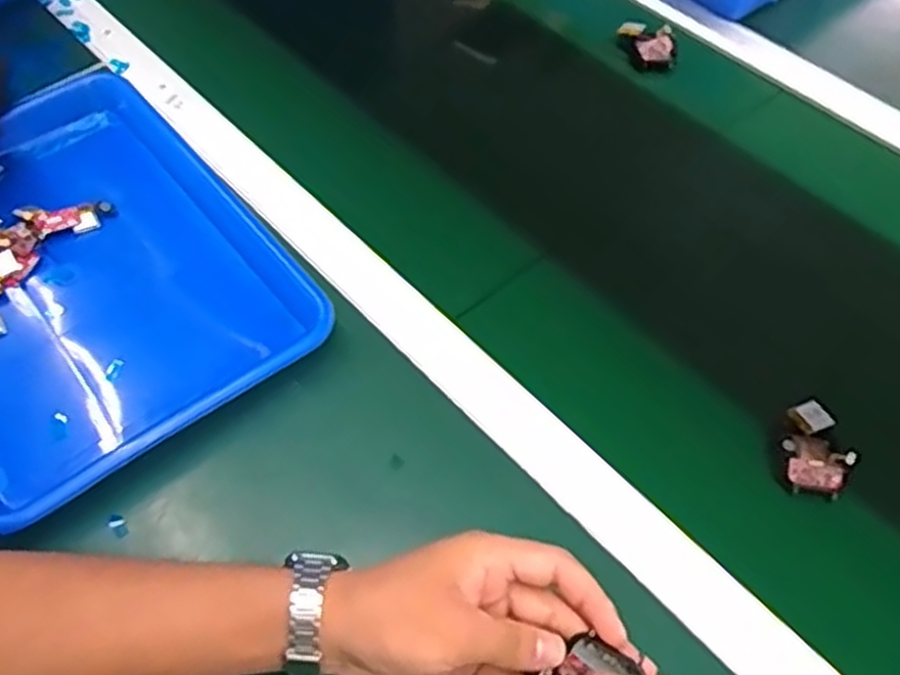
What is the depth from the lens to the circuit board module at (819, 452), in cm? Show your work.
Edges: (815, 398), (815, 493)
Real size across the line of sight ~ 5.8 cm
Apparent size = 493 - 398 = 95 px
Focal length ~ 810 px
Distance from the camera = focal length * real size / apparent size = 810 * 5.8 / 95 = 49.5 cm
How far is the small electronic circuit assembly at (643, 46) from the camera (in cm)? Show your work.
Edges: (619, 46), (676, 46)
Real size across the line of sight ~ 5.1 cm
Apparent size = 676 - 619 = 57 px
Distance from the camera = focal length * real size / apparent size = 810 * 5.1 / 57 = 72.5 cm
